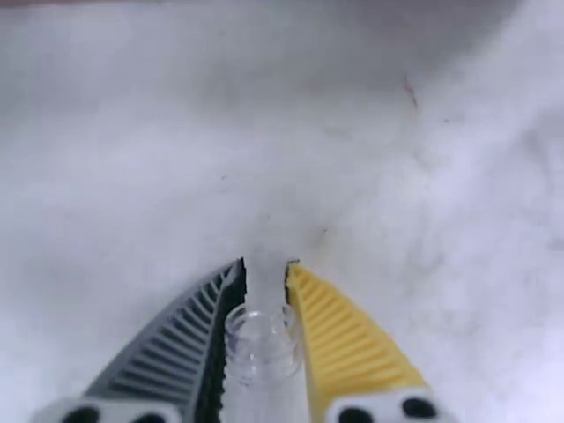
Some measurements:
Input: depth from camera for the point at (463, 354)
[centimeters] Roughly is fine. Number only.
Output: 15
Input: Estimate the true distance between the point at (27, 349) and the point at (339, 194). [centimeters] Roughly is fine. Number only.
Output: 12
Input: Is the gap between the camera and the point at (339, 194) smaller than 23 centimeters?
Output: Yep
